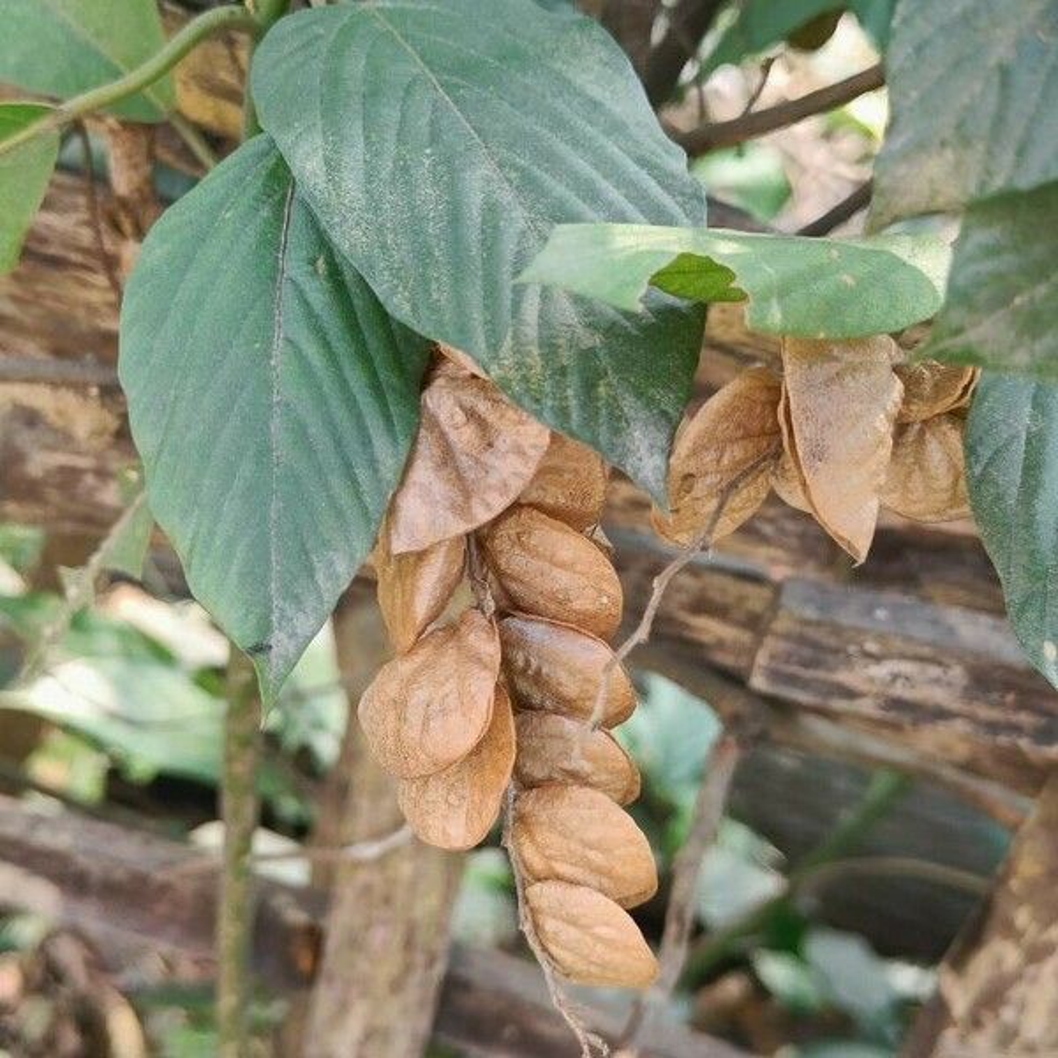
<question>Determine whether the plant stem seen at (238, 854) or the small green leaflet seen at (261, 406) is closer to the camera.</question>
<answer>the small green leaflet</answer>
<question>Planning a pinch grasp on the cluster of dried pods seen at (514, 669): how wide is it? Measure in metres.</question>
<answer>0.04 m</answer>
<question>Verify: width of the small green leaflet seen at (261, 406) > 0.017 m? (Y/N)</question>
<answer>Y</answer>
